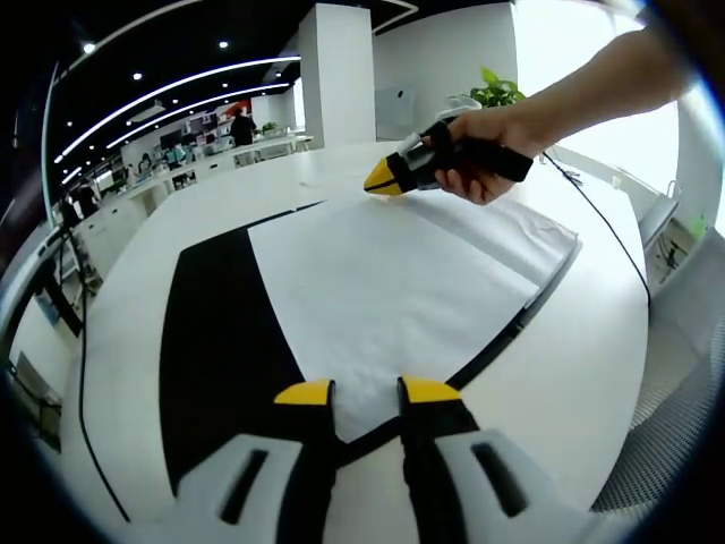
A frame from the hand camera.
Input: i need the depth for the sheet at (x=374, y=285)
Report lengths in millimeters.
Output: I'd estimate 186 mm.
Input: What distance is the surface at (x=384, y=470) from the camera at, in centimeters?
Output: It's roughly 8.4 cm from the lens.
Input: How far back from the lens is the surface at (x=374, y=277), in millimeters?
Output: About 194 mm.
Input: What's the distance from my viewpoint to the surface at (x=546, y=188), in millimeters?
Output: I'd say 468 mm.
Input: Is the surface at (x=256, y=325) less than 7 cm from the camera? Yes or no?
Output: No.
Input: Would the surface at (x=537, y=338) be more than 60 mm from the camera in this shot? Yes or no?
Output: Yes.
